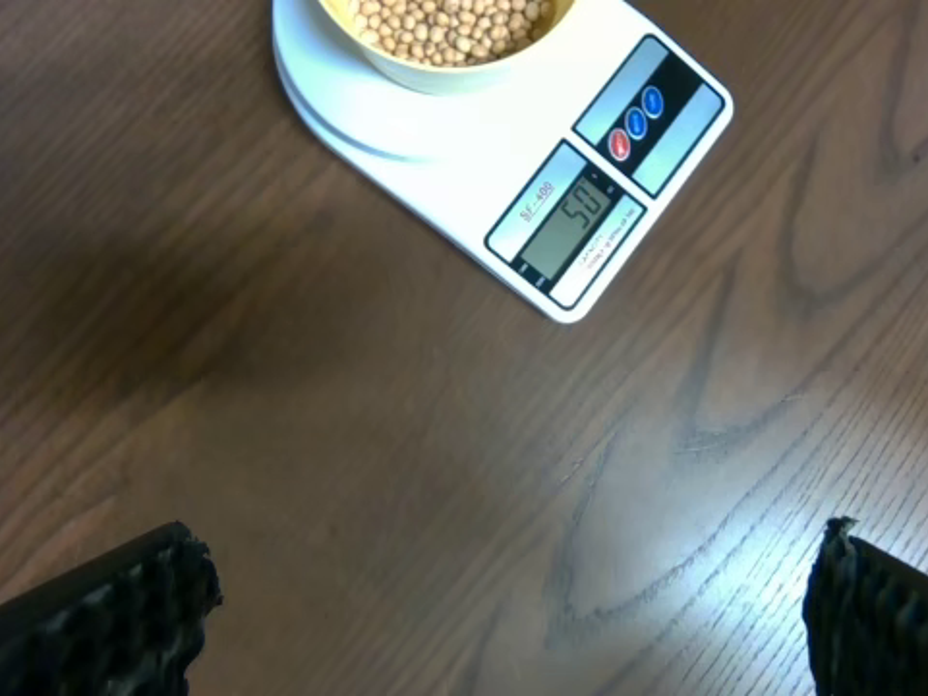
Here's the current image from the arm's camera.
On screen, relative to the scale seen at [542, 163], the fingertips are lower.
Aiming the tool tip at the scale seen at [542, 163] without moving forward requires 1 centimetre to the right and 2 centimetres up.
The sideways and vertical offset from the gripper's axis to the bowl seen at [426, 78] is 4 centimetres to the left and 6 centimetres up.
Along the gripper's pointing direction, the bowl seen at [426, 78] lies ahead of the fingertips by 21 centimetres.
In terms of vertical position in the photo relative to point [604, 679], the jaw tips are further up.
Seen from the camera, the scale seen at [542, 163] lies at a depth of 31 centimetres.
